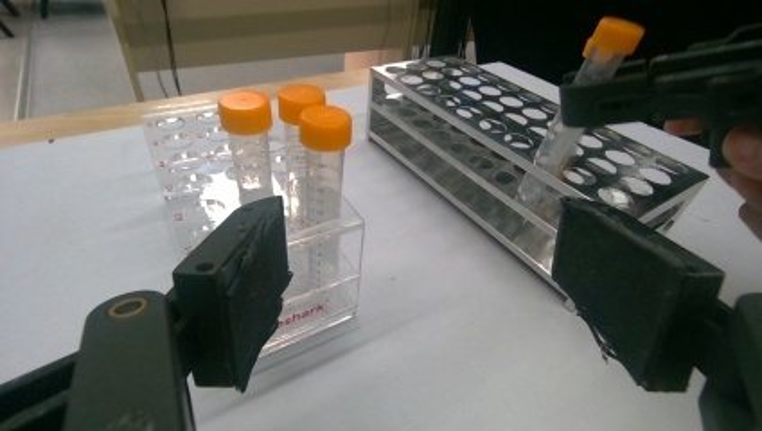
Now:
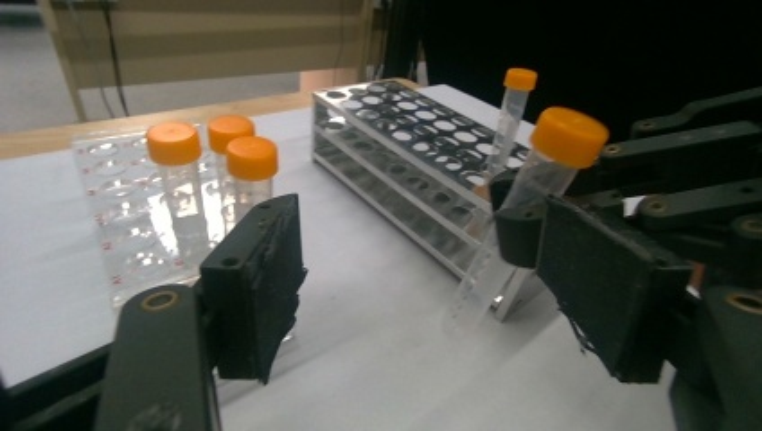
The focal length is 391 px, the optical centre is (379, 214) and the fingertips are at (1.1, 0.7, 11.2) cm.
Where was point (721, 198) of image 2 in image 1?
out of view
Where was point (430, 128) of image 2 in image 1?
[495, 104]
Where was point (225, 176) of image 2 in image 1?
[294, 148]
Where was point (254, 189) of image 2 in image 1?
[324, 161]
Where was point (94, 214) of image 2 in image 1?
[164, 186]
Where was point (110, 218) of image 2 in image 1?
[179, 190]
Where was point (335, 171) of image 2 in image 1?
[391, 149]
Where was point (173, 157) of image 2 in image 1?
[245, 126]
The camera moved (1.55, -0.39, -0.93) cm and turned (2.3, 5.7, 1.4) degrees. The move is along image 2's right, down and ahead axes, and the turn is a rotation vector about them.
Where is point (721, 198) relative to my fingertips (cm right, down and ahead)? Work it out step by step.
Match in image 1: out of view, so can't triangulate
Depth by eye ≈ 11.0 cm
Right of the camera ≈ 9.8 cm
Down from the camera ≈ -0.5 cm
Offset = (right, down, depth) - fingertips = (9.8, -0.5, 11.0) - (1.1, 0.7, 11.2) = (8.7, -1.2, -0.2) cm
If I closed now, would that point be between the fingertips? no
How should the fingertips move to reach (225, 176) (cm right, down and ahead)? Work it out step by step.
Match in image 1: (294, 148)
Lens distortion: small
Without the rotation = (294, 148) rotated by (-2.3, -5.7, -1.4) degrees = (251, 165)
Disparity in x = 251 - 225 = 26 px
Pixels from centre = 251 - 379 = -128 px
Depth = (focal length × move right - pixels from centre × move ahead) / disparity = (391 × 1.55 - (-128) × (-0.93)) / 26 = (606.05 - 119.04) / 26 = 487.01 / 26 = 18.7 cm
Right of the camera = (x - centre x) × depth / focal length = (225 - 379) × 18.7 / 391 = -7.4 cm
Down from the camera = (y - centre y) × depth / focal length = (176 - 214) × 18.7 / 391 = -1.8 cm
Offset = (right, down, depth) - fingertips = (-7.4, -1.8, 18.7) - (1.1, 0.7, 11.2) = (-8.5, -2.5, 7.5) cm
If I closed now, would that point be between the fingertips? no
